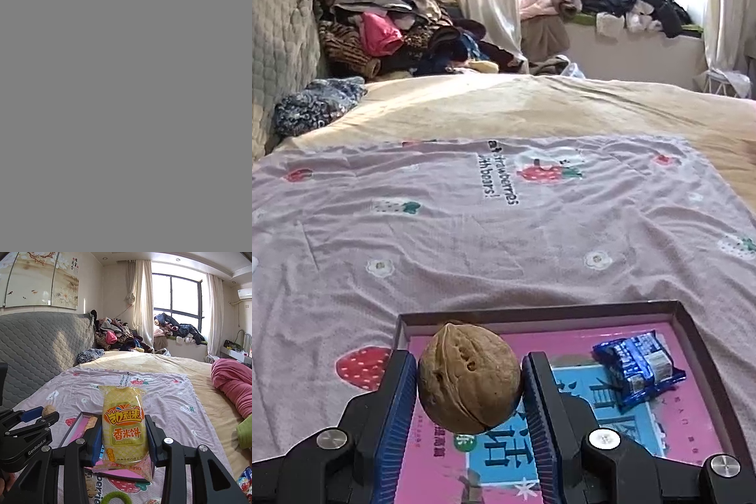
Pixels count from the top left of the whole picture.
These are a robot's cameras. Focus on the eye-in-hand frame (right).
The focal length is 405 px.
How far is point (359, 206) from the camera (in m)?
0.620
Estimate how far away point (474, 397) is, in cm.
10.8
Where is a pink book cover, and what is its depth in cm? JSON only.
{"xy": [697, 427], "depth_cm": 30.8}
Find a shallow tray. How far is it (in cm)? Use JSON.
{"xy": [687, 329], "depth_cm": 38.3}
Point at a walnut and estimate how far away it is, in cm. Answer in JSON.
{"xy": [470, 377], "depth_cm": 11.0}
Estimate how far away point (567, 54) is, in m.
2.404
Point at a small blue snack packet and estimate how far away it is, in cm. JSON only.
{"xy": [639, 368], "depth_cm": 34.3}
